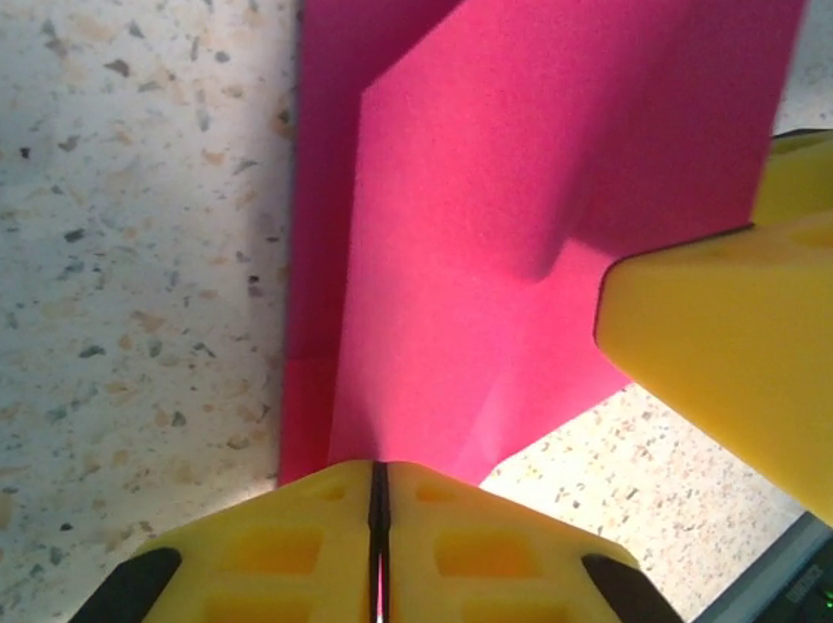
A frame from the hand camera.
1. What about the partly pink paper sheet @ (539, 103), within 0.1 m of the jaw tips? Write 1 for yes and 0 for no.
1
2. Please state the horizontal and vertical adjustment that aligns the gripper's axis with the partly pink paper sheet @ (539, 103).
0.025 m to the right; 0.055 m up
